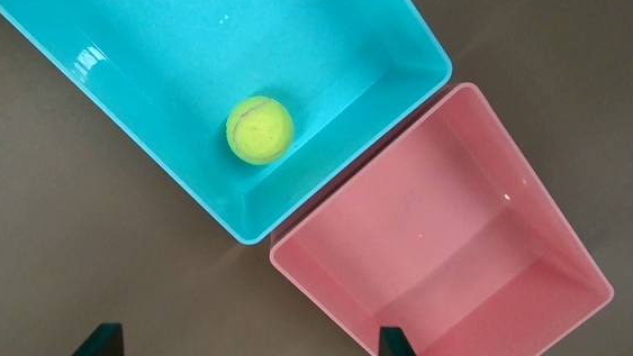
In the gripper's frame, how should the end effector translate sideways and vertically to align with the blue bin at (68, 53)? Left 16.1cm, up 13.8cm.
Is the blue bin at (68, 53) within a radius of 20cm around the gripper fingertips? No.
